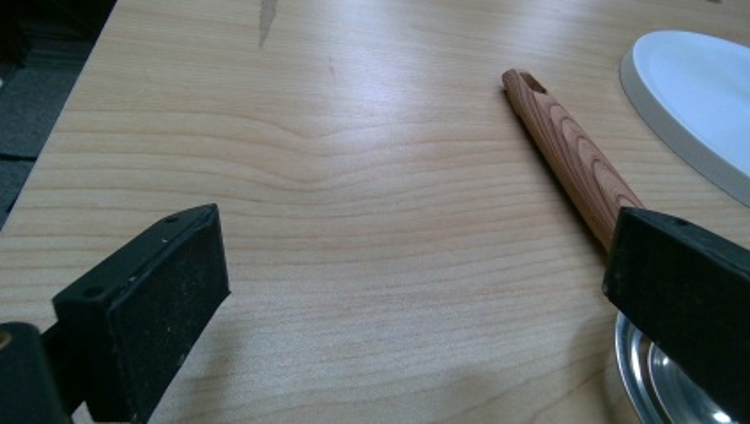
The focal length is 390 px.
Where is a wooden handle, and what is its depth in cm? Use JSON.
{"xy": [600, 193], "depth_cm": 15.0}
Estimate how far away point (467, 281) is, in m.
0.131
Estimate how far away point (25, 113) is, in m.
0.918
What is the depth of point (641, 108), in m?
0.225
